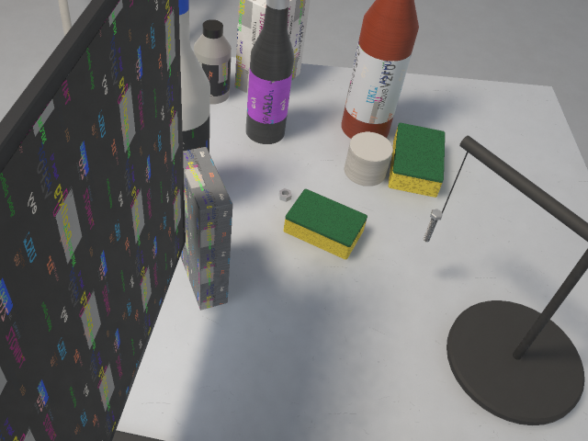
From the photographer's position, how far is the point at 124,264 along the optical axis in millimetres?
466

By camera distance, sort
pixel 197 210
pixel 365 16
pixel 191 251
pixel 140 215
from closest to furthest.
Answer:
1. pixel 140 215
2. pixel 197 210
3. pixel 191 251
4. pixel 365 16

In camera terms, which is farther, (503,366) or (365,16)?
(365,16)

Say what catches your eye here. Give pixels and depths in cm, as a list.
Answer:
- sponge (324,223): 82.4 cm
- cylinder (367,158): 88.8 cm
- bottle (270,76): 86.9 cm

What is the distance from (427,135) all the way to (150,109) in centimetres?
58.8

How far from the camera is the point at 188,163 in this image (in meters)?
0.667

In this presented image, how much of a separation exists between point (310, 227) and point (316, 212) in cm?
2.7

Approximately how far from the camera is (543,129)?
1.057 m

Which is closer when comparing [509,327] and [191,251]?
[191,251]

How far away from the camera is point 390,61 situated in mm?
874

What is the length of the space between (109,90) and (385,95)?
23.96 inches

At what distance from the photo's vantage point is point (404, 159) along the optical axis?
36.07 inches

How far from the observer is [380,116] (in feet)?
3.107

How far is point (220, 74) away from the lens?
97.2 cm

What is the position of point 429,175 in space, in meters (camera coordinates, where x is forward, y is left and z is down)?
(0.900, -0.189, -0.063)

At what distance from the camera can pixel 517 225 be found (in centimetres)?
90.5

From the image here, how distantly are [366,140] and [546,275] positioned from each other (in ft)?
0.991

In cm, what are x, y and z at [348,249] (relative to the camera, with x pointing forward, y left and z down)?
(81.2, -6.9, 3.6)
